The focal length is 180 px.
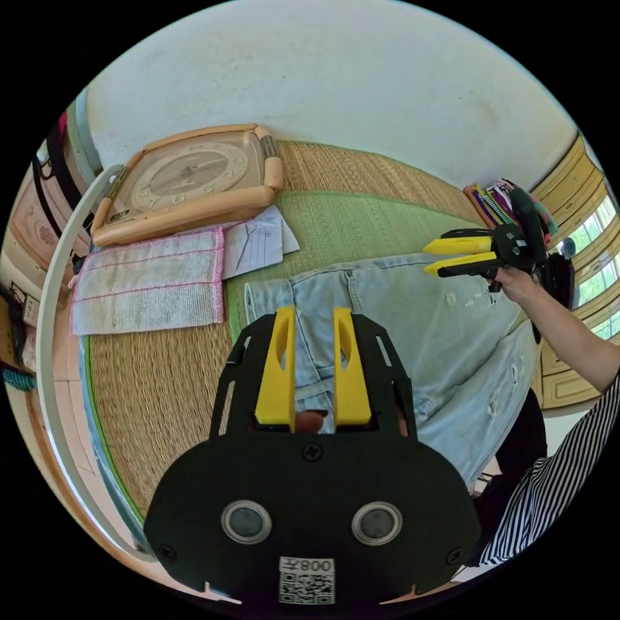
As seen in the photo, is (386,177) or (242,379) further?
(386,177)

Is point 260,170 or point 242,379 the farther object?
point 260,170

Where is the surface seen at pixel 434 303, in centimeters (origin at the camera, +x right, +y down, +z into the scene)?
(25.7, -2.9, 33.3)

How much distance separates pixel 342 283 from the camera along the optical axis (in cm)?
27.4

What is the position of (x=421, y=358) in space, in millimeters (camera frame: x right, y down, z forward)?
(193, 74, 287)

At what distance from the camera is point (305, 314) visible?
24.3cm

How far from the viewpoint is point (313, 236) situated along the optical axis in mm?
303

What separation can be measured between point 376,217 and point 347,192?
94 millimetres

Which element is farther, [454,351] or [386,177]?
[386,177]

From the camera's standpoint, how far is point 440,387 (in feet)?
0.849

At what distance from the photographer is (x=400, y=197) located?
0.422m

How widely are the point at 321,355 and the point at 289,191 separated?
330 millimetres

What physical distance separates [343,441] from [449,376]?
35.2 centimetres

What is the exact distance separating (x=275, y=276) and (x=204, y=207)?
0.491 feet

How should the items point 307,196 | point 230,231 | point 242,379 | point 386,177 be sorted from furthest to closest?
point 386,177, point 307,196, point 230,231, point 242,379

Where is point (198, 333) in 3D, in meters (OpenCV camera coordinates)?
(-0.157, 0.023, 0.217)

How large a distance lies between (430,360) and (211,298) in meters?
0.375

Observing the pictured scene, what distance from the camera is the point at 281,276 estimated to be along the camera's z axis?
0.269 meters

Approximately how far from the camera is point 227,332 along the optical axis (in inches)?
8.98

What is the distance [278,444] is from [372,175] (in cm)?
62.3

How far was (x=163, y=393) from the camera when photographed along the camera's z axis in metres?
0.181

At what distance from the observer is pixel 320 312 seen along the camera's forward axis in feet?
0.816

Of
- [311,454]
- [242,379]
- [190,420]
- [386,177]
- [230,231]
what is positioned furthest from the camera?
[386,177]
